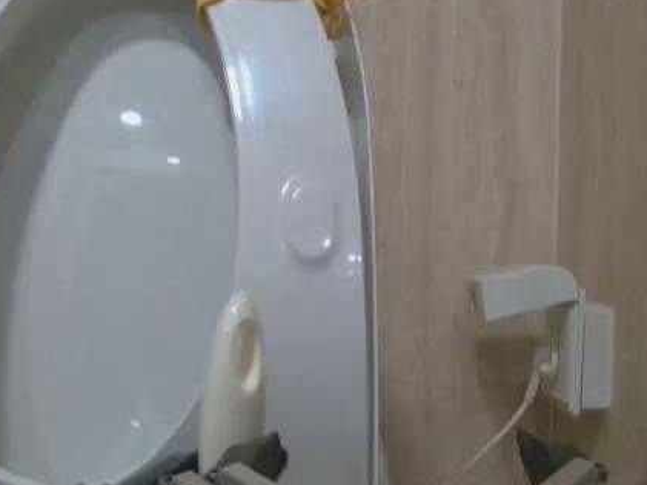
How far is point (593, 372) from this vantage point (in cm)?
50.5

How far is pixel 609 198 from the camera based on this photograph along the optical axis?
1.908 feet

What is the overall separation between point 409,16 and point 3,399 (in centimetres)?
53.7

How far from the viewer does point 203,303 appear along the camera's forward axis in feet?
1.22

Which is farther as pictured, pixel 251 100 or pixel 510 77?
pixel 510 77

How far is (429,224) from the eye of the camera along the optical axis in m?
0.62

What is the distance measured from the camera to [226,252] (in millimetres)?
378

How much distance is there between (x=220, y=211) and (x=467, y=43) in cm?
40.9

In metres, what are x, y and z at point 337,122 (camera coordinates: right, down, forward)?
(0.011, -0.059, 0.336)

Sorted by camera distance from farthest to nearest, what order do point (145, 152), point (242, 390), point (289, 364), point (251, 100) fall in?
point (145, 152) → point (251, 100) → point (289, 364) → point (242, 390)

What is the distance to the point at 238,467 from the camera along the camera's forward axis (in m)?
0.16

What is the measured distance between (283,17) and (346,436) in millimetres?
223

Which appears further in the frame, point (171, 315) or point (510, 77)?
point (510, 77)

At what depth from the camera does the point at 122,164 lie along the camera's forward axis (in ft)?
1.31

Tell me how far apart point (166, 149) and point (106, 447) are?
169 millimetres

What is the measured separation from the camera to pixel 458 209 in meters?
0.62

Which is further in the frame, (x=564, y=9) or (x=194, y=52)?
(x=564, y=9)

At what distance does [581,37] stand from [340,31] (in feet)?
1.42

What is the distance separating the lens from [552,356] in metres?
0.56

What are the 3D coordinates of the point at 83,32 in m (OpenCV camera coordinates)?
(-0.182, -0.120, 0.417)

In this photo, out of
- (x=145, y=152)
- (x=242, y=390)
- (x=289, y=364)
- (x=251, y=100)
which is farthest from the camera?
(x=145, y=152)

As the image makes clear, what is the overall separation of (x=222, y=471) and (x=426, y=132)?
1.735ft

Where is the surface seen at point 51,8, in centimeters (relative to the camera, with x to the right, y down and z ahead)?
(-19.7, -12.7, 40.1)
